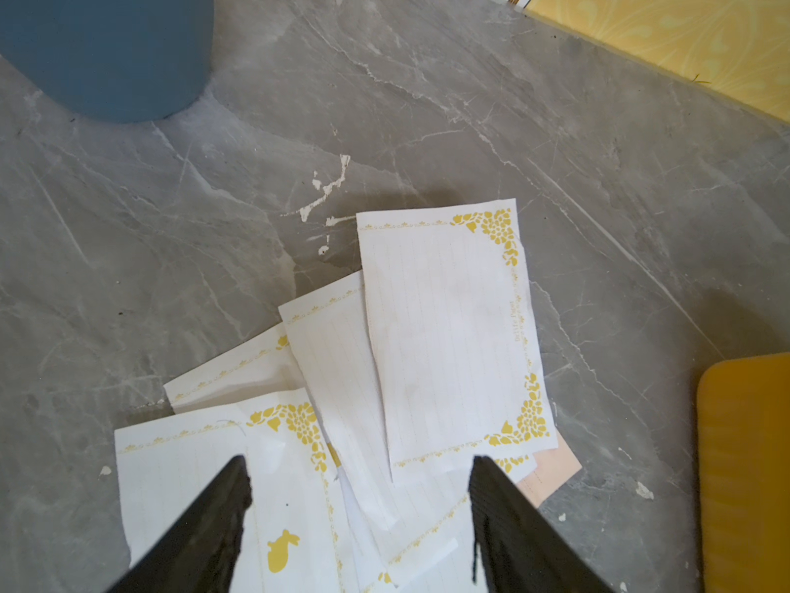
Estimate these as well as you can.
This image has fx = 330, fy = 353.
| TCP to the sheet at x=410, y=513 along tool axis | 0.04m |
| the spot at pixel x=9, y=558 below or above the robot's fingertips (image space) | below |
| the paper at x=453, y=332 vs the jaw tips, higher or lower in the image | higher |
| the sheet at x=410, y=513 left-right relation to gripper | right |
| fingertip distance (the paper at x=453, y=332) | 0.12m |
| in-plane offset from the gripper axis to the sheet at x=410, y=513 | right by 0.03m, then down by 0.09m |
